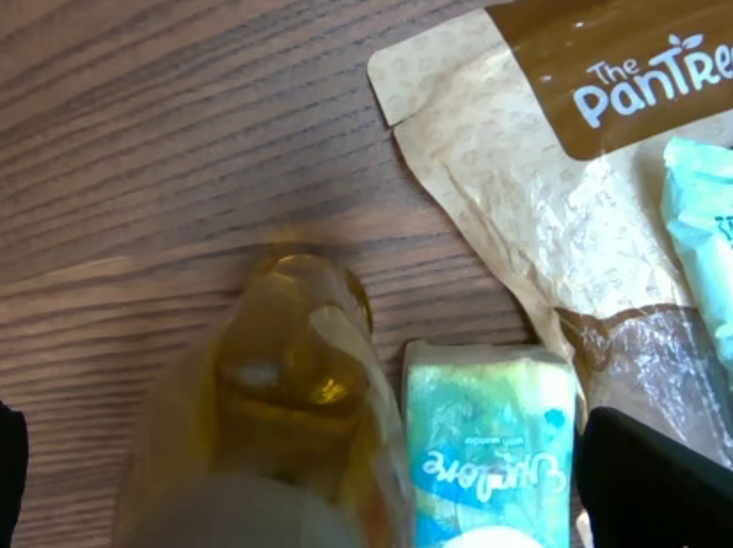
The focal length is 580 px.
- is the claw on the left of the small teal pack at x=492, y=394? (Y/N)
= Y.
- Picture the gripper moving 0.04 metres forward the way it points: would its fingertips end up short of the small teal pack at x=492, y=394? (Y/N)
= Y.
